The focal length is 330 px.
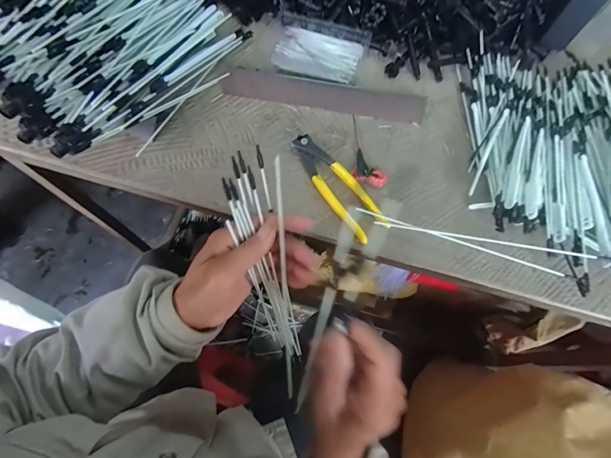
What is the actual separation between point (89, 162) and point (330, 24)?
404mm

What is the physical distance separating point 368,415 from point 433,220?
0.26 metres

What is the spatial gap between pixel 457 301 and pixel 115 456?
3.580ft

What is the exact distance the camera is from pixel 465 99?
0.49 meters

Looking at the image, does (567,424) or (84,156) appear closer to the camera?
(84,156)

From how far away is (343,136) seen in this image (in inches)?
18.10

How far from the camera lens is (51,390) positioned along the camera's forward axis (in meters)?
0.28

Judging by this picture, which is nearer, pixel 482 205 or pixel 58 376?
pixel 58 376

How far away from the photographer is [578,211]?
0.39 metres

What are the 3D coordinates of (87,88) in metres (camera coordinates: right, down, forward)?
(-0.235, -0.152, 0.361)

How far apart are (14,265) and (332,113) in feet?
4.39

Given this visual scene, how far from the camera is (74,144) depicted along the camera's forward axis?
35.5 cm

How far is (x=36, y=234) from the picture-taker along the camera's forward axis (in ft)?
4.12

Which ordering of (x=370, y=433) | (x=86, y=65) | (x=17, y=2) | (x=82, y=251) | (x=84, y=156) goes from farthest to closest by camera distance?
(x=82, y=251) → (x=84, y=156) → (x=86, y=65) → (x=17, y=2) → (x=370, y=433)

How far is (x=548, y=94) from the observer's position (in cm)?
46.8

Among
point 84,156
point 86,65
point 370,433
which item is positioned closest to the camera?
point 370,433

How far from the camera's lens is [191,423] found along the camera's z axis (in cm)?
38.1

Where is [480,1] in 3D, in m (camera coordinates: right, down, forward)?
(0.268, -0.349, 0.512)

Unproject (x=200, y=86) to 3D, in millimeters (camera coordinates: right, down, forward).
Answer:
(-147, -200, 470)

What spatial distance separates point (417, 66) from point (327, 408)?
0.49 meters

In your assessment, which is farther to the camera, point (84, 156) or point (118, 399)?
point (84, 156)

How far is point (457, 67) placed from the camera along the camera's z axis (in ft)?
1.71

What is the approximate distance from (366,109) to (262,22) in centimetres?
23.5
